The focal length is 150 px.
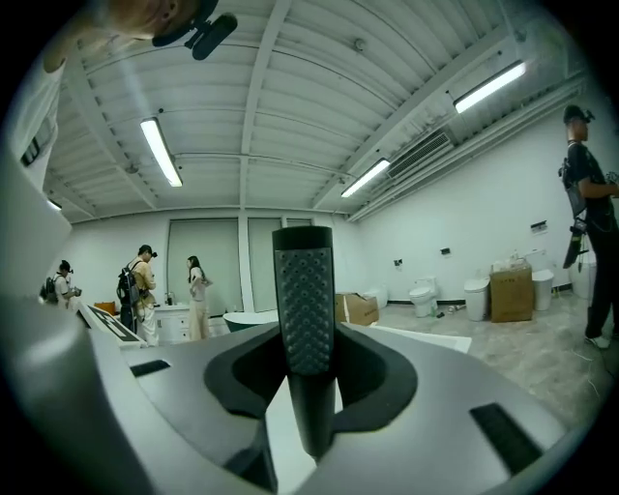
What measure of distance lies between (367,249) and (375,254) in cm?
34.0

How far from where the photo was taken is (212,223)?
9.217 ft

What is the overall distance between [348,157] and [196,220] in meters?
3.323

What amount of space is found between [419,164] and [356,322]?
2988 mm

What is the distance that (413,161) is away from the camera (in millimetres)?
2043

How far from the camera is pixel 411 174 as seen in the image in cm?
230.3

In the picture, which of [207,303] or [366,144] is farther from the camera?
[207,303]

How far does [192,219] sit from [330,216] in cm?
342.8

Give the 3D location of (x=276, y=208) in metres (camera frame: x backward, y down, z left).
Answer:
(-3.236, -0.937, 0.845)

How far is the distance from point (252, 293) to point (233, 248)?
1035 mm

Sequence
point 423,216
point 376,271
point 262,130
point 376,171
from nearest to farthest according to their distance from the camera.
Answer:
point 262,130
point 376,171
point 423,216
point 376,271

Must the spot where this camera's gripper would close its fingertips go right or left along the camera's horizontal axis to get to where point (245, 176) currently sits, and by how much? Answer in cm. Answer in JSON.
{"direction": "left", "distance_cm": 107.1}

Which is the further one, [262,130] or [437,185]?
[437,185]

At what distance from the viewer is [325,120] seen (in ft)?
4.944

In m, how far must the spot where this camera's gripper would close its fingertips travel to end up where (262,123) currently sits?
2.147

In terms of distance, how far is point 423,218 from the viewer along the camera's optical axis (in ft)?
8.568

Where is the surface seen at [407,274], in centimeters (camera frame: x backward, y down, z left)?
(-299.6, 57.8, -218.1)

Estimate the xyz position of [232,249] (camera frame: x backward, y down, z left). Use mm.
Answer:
(-2895, 20, 1718)

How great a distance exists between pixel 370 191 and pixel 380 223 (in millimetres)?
876

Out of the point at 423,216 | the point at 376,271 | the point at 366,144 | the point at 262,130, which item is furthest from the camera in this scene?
the point at 376,271

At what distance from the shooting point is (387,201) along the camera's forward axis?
10.924 ft

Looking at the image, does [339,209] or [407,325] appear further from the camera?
[339,209]

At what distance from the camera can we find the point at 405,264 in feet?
10.001

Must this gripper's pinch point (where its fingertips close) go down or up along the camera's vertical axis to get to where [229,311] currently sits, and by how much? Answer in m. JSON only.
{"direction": "down", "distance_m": 1.222}

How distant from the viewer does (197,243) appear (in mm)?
2599

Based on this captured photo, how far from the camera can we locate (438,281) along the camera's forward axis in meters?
2.357

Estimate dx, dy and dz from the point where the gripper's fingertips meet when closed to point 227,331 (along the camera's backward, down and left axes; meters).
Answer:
(-2.234, 1.517, 1.616)
